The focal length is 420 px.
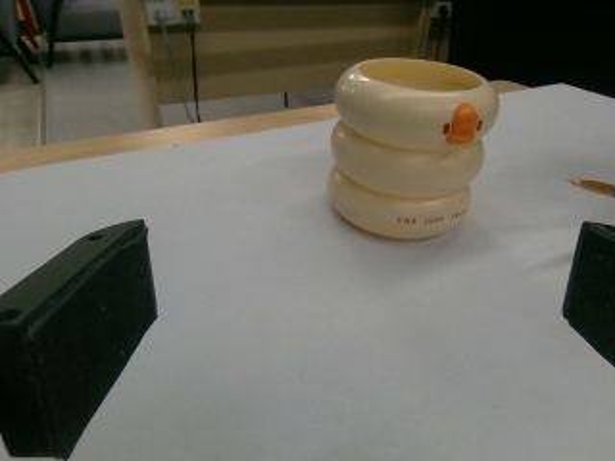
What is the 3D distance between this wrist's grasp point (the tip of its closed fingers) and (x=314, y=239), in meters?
0.17

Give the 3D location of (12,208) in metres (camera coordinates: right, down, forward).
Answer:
(-0.212, -0.016, 0.299)

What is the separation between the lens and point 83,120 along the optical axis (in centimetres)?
227.3

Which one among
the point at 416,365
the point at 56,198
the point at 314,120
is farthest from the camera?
the point at 314,120

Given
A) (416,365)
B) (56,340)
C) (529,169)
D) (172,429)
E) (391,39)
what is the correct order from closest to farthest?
(56,340), (172,429), (416,365), (529,169), (391,39)

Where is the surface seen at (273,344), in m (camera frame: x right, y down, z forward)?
(-0.016, 0.057, 0.206)

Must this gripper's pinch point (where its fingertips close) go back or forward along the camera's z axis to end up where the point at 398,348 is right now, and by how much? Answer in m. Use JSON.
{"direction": "forward", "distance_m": 0.094}

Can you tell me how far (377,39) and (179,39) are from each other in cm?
81.2

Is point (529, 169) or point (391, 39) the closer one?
point (529, 169)

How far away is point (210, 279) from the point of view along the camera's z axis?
243mm

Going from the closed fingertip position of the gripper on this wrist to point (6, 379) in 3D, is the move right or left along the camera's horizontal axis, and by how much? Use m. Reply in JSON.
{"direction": "left", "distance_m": 0.055}

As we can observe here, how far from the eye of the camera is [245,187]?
334 mm

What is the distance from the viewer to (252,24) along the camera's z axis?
1.49 m

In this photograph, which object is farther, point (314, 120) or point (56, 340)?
point (314, 120)

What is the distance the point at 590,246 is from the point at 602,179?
14.07 inches

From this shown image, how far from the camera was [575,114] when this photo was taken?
1.692 ft

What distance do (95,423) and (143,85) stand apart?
65.81 inches

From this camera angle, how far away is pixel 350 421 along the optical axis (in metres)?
0.17

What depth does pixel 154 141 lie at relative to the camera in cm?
45.3

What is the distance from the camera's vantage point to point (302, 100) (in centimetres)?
255.7

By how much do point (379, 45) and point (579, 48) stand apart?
835mm

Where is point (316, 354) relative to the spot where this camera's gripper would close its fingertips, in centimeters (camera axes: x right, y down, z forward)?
(-0.8, 5.4, 9.0)

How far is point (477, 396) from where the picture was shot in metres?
0.19

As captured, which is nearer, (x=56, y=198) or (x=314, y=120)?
(x=56, y=198)

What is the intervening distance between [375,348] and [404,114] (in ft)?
0.42

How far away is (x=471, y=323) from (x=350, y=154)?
0.12 metres

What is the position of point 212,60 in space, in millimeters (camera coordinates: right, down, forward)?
(-343, -615, 1503)
